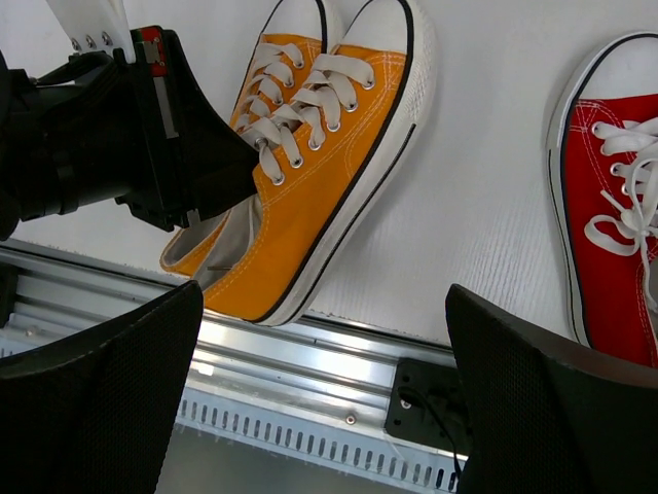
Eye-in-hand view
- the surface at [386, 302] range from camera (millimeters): 361
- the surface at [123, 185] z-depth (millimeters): 199
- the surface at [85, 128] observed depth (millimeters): 179
